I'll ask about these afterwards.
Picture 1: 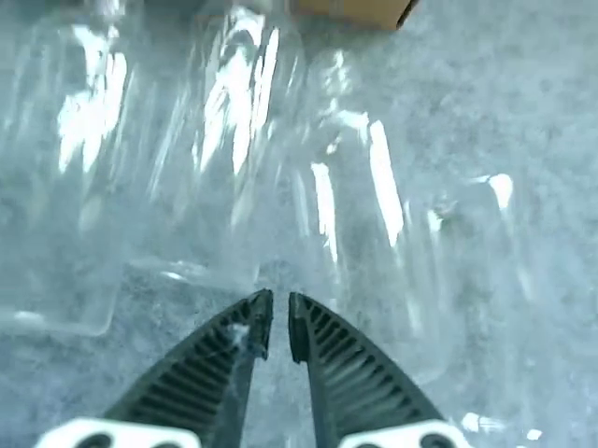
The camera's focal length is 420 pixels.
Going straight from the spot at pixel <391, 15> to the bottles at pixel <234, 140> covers 8.5 cm.
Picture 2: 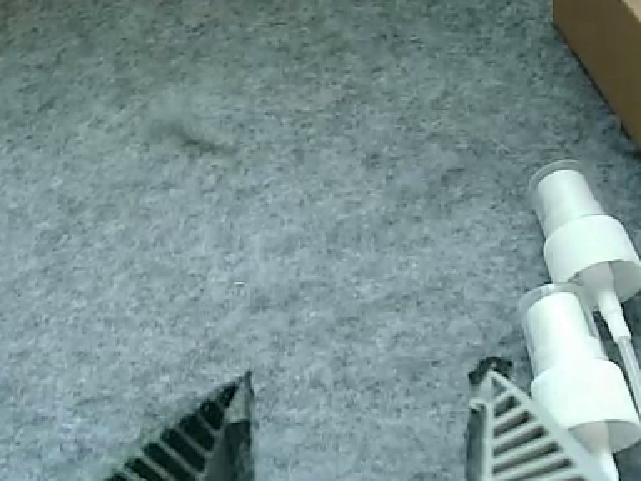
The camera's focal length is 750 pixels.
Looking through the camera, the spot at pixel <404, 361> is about 21.4 cm away.
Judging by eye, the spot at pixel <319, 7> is 31.3 cm from the camera.
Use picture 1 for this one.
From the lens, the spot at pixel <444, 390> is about 16.5 cm away.
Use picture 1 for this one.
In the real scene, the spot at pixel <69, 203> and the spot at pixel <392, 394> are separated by 12.6 cm, point to point.
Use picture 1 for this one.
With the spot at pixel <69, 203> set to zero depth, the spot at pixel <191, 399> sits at -6.4 cm.
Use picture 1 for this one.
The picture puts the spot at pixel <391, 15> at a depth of 17.8 cm.
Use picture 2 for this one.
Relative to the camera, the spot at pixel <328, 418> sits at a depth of 20.6 cm.
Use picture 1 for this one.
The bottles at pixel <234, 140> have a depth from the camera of 16.4 cm.
